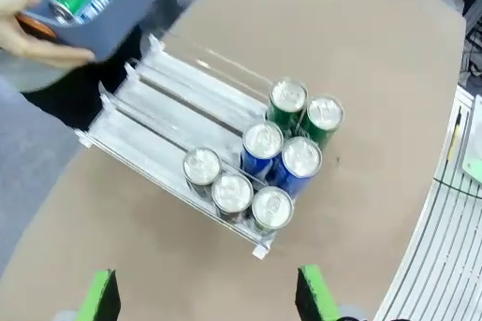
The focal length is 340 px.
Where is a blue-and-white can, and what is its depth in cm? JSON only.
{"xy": [264, 138], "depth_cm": 42.5}
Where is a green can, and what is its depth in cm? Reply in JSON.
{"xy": [288, 92], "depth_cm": 44.0}
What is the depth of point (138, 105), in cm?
60.1
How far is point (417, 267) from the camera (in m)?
0.61
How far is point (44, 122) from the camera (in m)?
1.63
